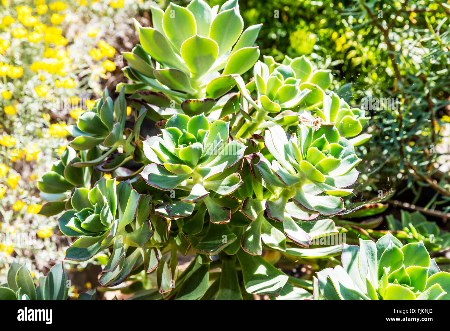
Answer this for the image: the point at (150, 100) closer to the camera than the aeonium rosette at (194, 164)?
No

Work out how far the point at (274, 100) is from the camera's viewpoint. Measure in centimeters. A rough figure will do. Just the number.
66

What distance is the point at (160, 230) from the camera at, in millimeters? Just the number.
651

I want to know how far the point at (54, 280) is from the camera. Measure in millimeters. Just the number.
652

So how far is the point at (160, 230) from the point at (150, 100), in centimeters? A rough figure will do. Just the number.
19

